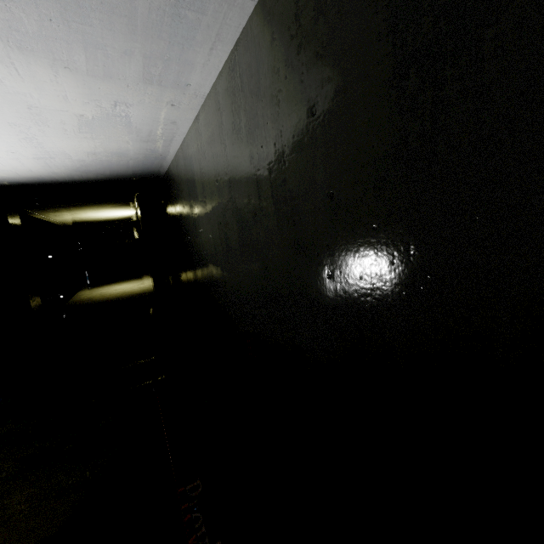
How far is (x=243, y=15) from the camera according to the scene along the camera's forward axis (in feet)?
6.60

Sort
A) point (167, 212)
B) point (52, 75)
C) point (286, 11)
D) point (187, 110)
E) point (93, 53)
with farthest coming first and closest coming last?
point (167, 212), point (187, 110), point (52, 75), point (93, 53), point (286, 11)

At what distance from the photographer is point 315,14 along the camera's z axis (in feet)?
4.70

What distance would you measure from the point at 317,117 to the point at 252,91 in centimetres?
91

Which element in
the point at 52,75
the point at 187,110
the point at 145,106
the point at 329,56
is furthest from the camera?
the point at 187,110

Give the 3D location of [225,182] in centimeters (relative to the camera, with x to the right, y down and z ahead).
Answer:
(-51, -99, 300)

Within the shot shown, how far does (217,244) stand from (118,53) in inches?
82.6

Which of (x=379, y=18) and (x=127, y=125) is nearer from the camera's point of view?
(x=379, y=18)

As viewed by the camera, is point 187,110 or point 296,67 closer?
point 296,67

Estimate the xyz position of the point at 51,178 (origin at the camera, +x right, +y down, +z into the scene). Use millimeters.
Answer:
(-4565, -1944, 5629)

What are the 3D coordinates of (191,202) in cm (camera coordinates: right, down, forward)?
(-134, -115, 453)

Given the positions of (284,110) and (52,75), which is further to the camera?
(52,75)

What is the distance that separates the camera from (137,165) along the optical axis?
17.9ft

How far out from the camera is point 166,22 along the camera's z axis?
1.99m

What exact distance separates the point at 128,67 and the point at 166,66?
0.32m

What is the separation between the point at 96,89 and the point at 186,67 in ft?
3.21

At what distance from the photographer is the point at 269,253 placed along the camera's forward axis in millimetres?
2375

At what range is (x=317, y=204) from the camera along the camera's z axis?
169 centimetres

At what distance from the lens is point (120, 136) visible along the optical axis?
155 inches

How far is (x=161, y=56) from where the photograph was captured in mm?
2348

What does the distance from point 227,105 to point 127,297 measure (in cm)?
979

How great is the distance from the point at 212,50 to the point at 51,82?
60.8 inches

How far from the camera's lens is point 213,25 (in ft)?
6.81
